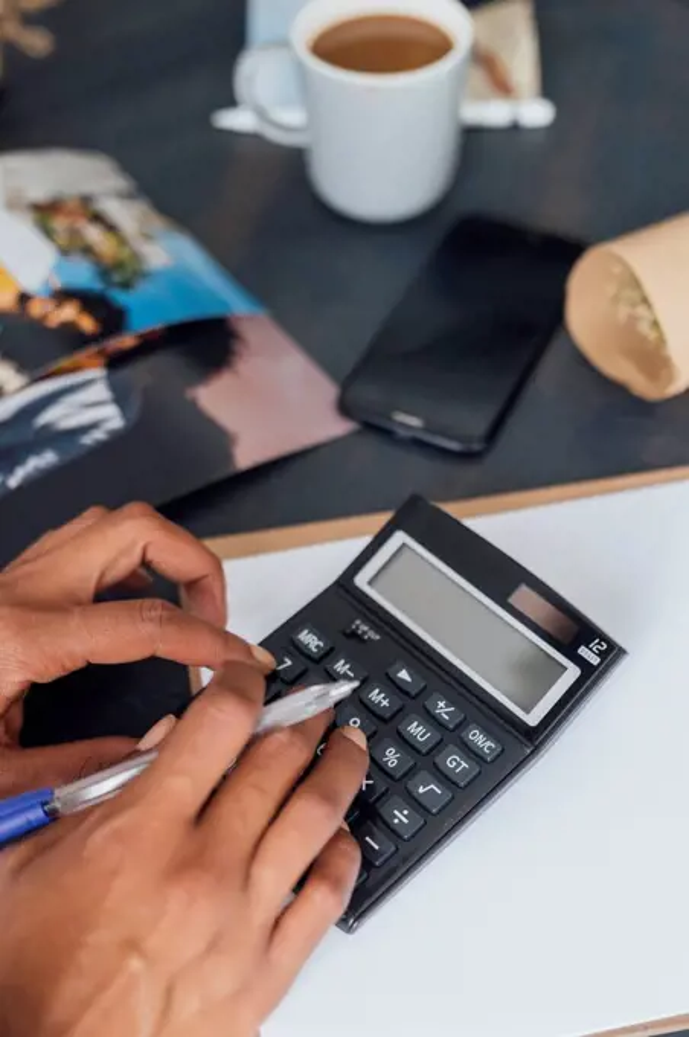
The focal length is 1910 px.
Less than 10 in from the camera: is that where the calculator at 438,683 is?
no
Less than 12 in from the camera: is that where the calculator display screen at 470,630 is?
no
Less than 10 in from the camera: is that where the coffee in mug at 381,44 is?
no
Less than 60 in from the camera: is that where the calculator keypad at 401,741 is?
yes
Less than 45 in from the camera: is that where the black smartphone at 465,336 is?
yes
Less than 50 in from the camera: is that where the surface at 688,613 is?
yes
